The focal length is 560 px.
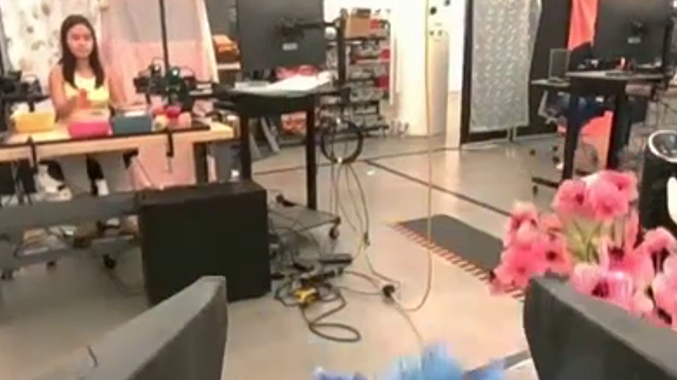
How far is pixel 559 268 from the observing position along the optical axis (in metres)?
0.450

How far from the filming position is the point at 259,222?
108.23 inches

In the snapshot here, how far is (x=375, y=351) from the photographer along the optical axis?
2370 millimetres

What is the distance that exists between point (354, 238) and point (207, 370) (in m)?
3.542

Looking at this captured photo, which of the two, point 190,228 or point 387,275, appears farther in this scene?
point 387,275

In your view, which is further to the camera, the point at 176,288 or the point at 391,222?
the point at 391,222

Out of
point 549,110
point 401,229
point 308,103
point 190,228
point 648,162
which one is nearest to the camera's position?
point 648,162

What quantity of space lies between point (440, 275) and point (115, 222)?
69.46 inches

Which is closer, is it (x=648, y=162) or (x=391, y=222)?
(x=648, y=162)

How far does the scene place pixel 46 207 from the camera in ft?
8.615

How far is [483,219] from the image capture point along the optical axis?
3910 mm

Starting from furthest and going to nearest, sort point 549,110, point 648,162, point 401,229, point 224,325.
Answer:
1. point 549,110
2. point 401,229
3. point 648,162
4. point 224,325

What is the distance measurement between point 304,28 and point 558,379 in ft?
11.173

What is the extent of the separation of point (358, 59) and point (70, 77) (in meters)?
3.340

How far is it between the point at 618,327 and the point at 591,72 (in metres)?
4.351

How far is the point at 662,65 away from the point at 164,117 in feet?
10.757

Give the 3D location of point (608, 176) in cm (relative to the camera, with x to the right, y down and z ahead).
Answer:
(22.2, -1.1, 46.6)

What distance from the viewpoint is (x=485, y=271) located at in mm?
3130

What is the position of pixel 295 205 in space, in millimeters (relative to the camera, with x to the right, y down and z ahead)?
(-299, 111, 3930)

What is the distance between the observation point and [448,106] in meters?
6.111

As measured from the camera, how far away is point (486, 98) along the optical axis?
19.165ft

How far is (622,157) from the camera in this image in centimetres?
427.8

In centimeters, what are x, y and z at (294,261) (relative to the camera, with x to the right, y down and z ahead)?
(-25.9, 41.5, 326.7)
